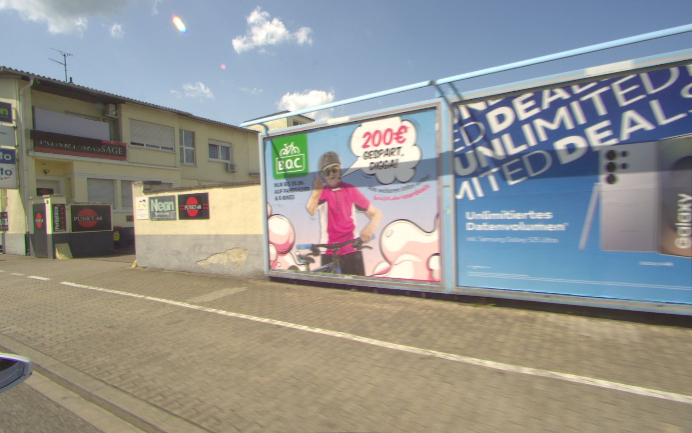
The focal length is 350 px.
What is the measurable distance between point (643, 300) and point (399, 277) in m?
3.11

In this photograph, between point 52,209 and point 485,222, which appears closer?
point 485,222

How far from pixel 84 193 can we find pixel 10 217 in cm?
302

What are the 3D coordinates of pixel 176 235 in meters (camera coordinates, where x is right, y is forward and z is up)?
(-4.35, 9.07, -0.31)

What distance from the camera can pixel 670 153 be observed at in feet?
13.1

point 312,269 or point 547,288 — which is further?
point 312,269

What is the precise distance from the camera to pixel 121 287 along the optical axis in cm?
731

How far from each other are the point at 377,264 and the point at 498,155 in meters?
2.49

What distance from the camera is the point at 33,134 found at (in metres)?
14.9

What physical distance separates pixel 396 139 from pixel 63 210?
546 inches

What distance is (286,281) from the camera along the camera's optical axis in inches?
283

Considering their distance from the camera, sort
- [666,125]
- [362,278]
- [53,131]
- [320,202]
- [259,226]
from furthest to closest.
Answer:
[53,131], [259,226], [320,202], [362,278], [666,125]

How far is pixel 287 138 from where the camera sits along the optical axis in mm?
6904

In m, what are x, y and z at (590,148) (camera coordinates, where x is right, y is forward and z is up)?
(3.02, 4.38, 0.88)

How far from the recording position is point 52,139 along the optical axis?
48.8ft

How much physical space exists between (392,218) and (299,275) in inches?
88.2

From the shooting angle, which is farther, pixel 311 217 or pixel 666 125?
pixel 311 217

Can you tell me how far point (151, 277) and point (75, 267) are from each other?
4131 mm

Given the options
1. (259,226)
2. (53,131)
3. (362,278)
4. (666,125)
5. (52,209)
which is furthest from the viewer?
(53,131)

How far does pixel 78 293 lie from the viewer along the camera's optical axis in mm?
6920

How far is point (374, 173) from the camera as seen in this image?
5.94 metres

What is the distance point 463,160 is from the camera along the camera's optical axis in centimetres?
517

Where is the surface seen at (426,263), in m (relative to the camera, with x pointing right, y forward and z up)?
(1.25, 5.56, -0.61)
